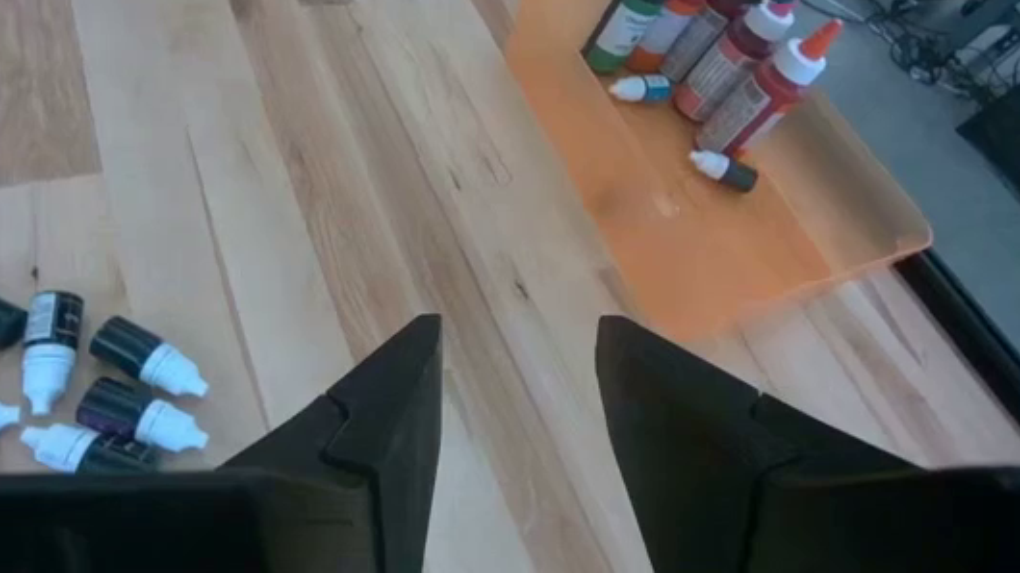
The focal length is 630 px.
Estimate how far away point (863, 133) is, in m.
2.13
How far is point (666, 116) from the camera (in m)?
0.47
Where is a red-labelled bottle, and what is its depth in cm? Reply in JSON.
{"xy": [765, 95], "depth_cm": 40.2}
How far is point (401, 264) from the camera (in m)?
0.33
